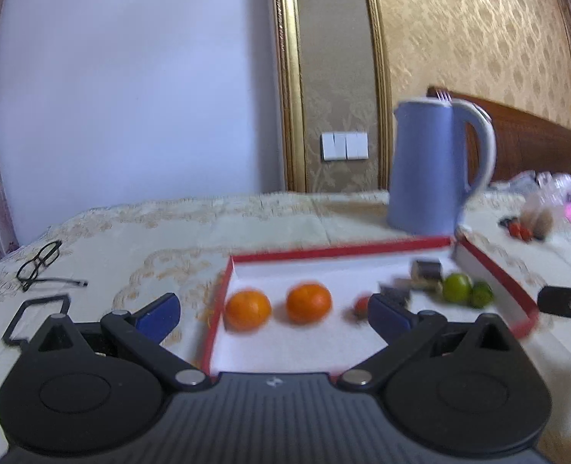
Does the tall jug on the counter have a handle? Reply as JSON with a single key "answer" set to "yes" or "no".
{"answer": "yes"}
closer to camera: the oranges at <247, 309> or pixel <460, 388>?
pixel <460, 388>
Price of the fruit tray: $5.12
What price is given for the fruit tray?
$5.12
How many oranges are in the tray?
Two oranges
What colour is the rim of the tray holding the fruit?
The rim of the tray is red.
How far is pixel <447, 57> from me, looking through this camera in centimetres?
approximately 95.4 cm
